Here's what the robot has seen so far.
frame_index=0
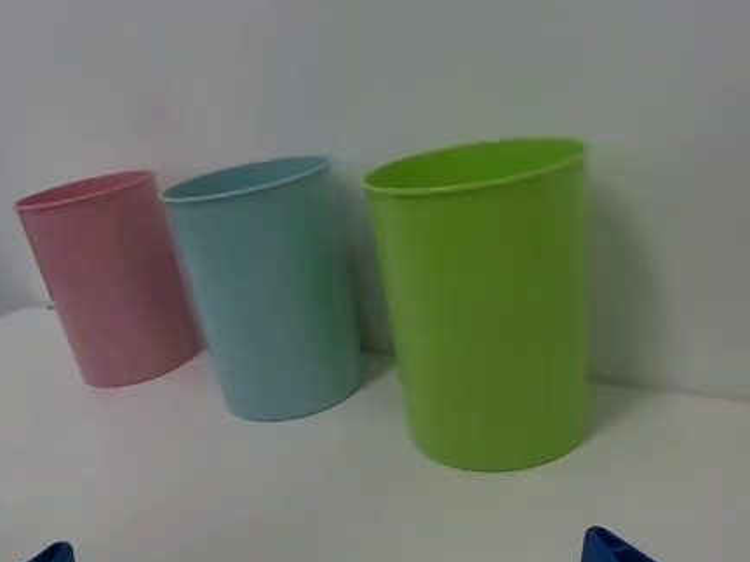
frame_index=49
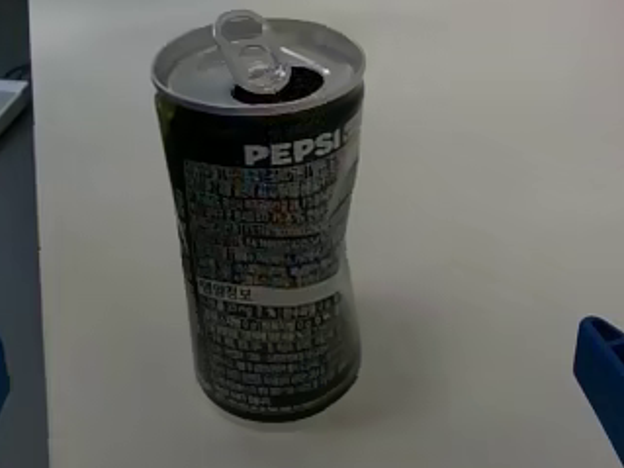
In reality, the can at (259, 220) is 4.2 cm wide.
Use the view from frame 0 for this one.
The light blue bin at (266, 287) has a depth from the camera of 60.2 cm.
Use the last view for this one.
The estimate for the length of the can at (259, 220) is 11.2 cm.
